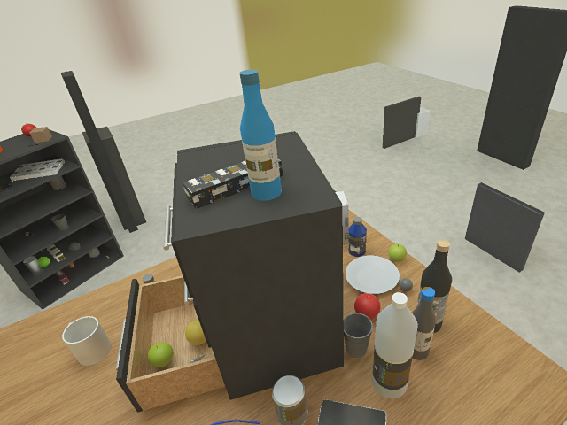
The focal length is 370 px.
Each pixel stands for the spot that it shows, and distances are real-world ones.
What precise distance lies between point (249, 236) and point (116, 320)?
0.749 meters

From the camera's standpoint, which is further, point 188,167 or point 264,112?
point 188,167

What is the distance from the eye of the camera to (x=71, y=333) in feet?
3.535

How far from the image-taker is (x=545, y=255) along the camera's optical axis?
2.364 metres

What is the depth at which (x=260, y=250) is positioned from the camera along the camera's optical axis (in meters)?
0.696

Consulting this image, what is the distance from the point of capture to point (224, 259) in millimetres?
690

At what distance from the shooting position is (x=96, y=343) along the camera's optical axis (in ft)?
3.450

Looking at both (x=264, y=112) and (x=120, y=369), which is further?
(x=120, y=369)

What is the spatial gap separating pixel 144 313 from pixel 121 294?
0.253 meters

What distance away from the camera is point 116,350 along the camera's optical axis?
1104 mm

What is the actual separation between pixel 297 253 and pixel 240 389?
0.428m

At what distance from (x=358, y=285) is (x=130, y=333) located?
66.0 cm

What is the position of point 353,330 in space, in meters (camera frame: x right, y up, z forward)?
(0.194, -0.325, 1.012)

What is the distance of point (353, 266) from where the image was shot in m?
1.251

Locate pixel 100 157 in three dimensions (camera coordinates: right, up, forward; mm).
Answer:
(-1251, 380, 2681)

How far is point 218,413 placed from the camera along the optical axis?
0.916 m

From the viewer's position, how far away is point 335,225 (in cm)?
70.1

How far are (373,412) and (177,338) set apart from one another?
568mm

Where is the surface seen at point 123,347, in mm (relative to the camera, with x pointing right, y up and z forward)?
(-372, -317, 909)

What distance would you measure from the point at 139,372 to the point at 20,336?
505mm
